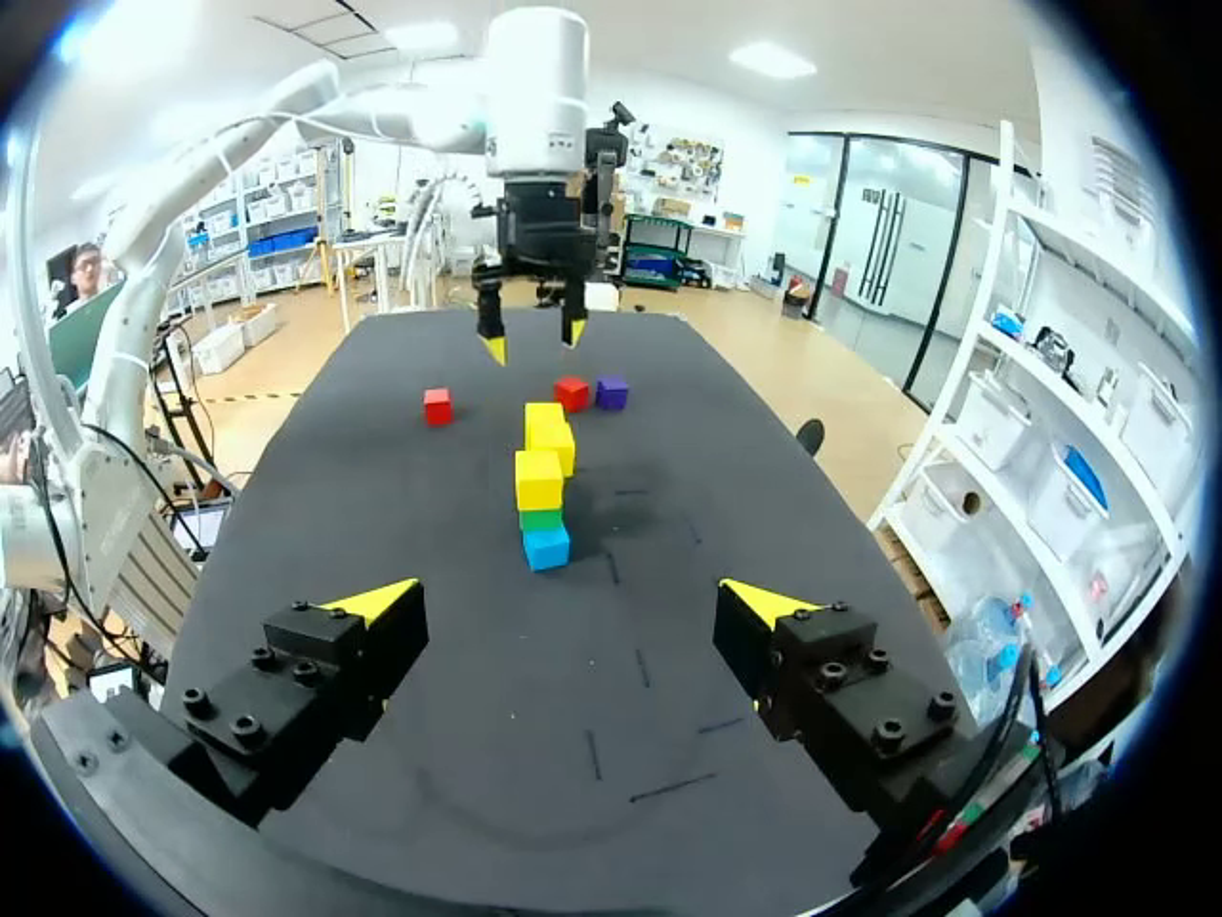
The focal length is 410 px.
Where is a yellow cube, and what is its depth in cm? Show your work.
Position in the image: (537, 469)
Endpoints: (539, 451), (539, 509)
Size in pixels = 509 − 451 = 58 px
True size ≈ 4.0 cm
Distance = focal length × true size / size in pixels = 410 × 4.0 / 58 = 28.3 cm
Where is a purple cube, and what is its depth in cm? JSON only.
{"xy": [613, 390], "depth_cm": 49.5}
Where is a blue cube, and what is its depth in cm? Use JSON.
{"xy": [545, 545], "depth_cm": 29.2}
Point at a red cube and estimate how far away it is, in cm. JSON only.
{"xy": [440, 409], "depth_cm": 44.1}
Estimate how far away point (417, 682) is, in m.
0.22
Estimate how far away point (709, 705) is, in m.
0.22
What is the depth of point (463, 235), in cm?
365.4
